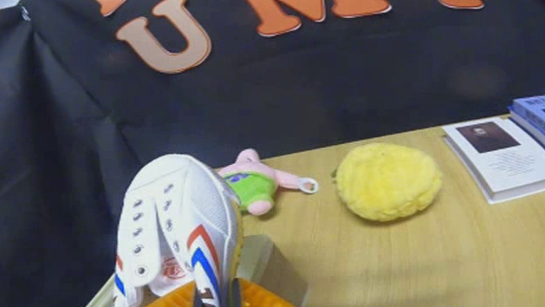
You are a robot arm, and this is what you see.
**From the camera's point of view, which is nearer: the pink plush at pixel (x=262, y=182) or the white shoe at pixel (x=177, y=232)?**
the white shoe

**If I drew a straight line from the pink plush at pixel (x=262, y=182) to point (x=302, y=55), how long would it be?**
36.8 cm

**is the storage box at pixel (x=266, y=264) more distant from the lens than point (x=17, y=68)
Return a boolean.**
false

**Not the pixel distance, the real one: how far is the storage box at pixel (x=266, y=264) from the white shoe at pixel (x=177, y=232)?**
14.3 cm

